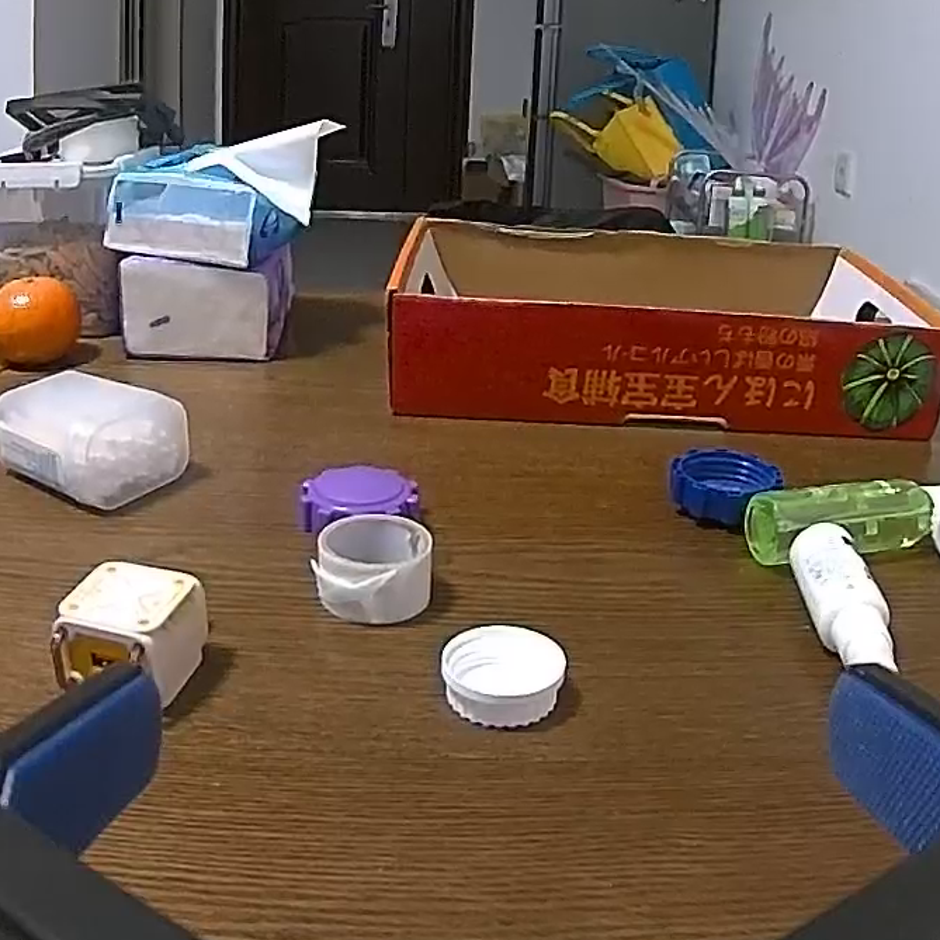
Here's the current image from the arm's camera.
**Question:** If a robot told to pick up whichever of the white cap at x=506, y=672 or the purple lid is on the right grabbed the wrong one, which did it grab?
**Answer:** the purple lid

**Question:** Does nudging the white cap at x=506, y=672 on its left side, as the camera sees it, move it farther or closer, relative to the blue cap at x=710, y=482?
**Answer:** closer

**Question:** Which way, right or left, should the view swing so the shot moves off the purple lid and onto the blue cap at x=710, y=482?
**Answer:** right

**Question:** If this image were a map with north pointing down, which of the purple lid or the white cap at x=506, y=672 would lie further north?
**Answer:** the white cap

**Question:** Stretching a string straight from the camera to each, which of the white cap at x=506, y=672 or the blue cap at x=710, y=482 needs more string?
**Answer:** the blue cap

